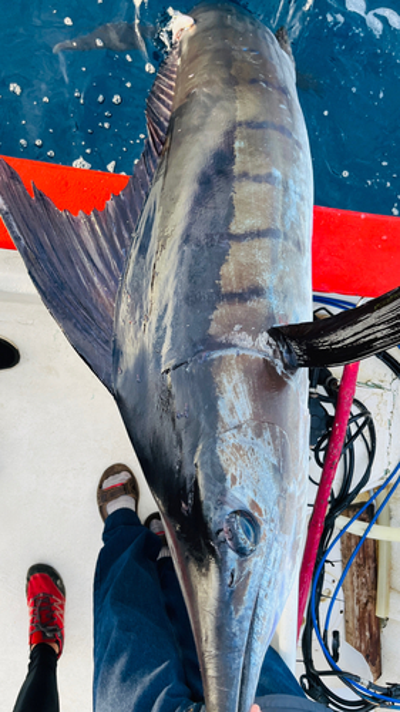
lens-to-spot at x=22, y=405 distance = 1.54 m
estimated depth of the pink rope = 1.38 m
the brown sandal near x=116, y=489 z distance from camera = 1.49 m
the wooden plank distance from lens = 1.65 m
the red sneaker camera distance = 1.43 m
